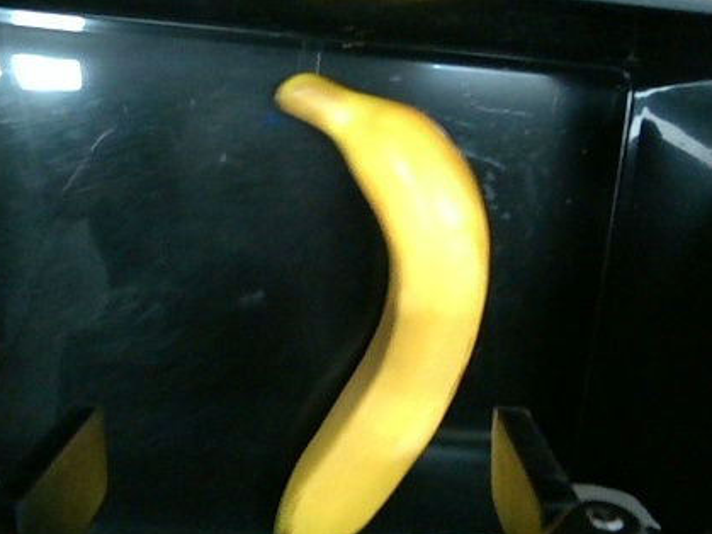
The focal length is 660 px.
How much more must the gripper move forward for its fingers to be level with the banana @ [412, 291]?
7.5 cm

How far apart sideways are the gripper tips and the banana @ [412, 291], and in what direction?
right by 3.6 cm

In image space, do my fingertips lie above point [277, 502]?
yes

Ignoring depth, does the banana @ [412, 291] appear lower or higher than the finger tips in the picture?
higher

